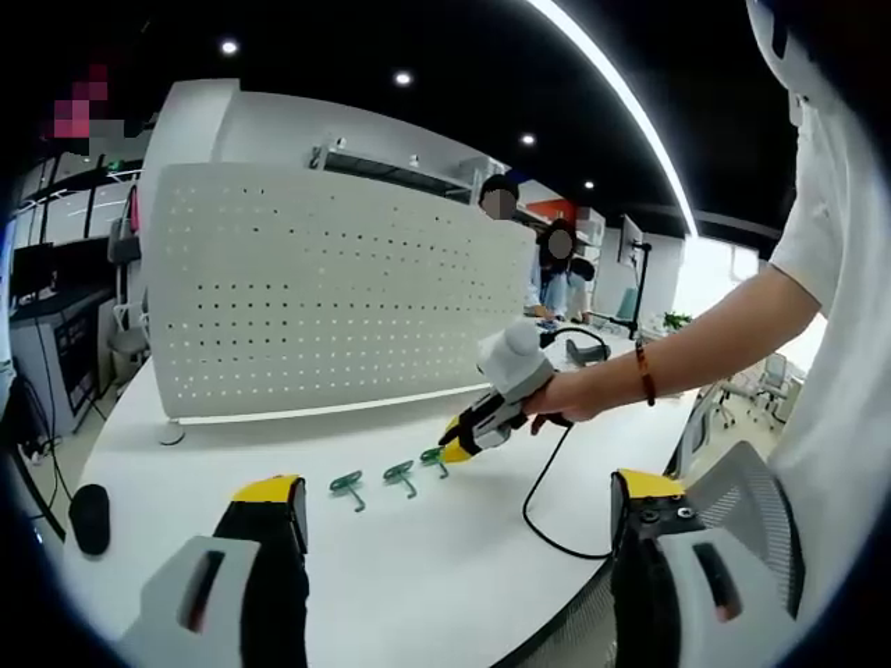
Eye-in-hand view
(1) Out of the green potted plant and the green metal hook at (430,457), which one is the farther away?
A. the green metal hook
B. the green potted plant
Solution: B.
